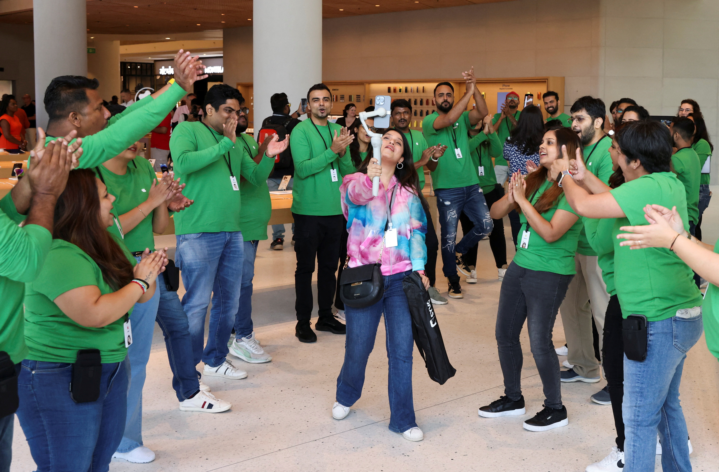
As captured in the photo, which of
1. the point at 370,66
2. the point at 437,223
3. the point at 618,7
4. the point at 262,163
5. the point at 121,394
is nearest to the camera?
the point at 121,394

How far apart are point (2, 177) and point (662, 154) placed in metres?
7.26

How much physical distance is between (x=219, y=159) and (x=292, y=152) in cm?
97

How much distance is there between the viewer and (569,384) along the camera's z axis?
12.5 ft

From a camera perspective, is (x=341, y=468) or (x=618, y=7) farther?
(x=618, y=7)

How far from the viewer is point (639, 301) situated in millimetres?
2291

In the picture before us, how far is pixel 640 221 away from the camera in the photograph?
226 cm

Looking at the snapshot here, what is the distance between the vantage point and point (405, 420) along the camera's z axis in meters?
3.12

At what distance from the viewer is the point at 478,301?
561 cm

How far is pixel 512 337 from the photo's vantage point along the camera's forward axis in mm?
3232

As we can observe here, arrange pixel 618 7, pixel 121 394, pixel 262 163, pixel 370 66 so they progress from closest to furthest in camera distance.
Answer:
1. pixel 121 394
2. pixel 262 163
3. pixel 618 7
4. pixel 370 66

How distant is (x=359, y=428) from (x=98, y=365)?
5.38 ft

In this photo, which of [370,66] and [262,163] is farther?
[370,66]

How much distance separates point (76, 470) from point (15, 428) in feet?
5.70

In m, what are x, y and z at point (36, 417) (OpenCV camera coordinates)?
(-0.92, 0.52, 1.84)

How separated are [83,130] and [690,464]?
2.56 metres

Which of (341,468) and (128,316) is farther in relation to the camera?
(341,468)

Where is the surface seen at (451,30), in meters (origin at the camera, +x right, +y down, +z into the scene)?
(1.91, -4.25, 13.38)

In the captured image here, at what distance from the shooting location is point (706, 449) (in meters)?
3.00

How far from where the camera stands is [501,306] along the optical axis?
10.6ft

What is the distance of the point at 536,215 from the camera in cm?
305

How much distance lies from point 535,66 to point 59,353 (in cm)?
1198

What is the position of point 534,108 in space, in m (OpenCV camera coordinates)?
(1.39, -1.02, 5.16)
